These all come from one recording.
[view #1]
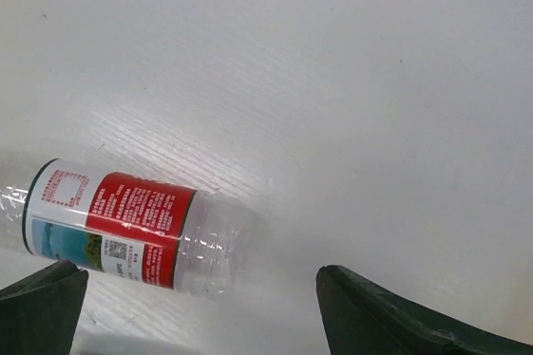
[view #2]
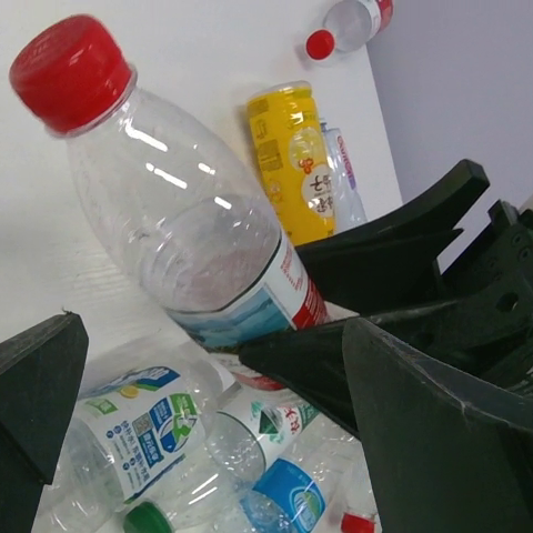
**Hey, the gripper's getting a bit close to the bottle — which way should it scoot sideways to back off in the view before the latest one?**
right

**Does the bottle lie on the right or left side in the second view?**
left

